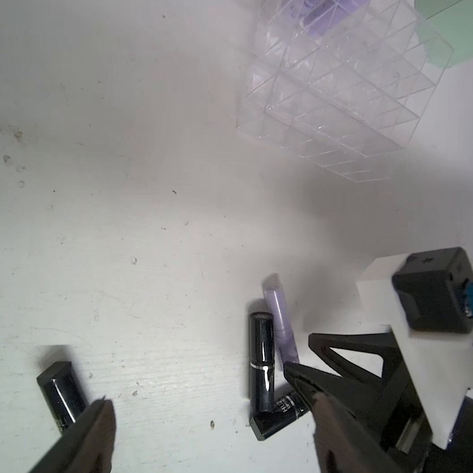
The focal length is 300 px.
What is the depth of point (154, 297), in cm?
21.8
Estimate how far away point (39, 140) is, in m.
0.181
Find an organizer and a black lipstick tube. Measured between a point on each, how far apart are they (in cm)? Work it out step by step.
Organizer: at (336, 95), depth ~ 28.3 cm
Black lipstick tube: at (262, 351), depth ~ 24.4 cm
Gap in the image plane ~ 22.5 cm
Depth gap = 28.3 - 24.4 = 3.9 cm
Straight-line distance = sqrt(gap in the image plane**2 + depth gap**2) = sqrt(22.5**2 + 3.9**2) = 22.8 cm
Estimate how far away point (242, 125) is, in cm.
24.2
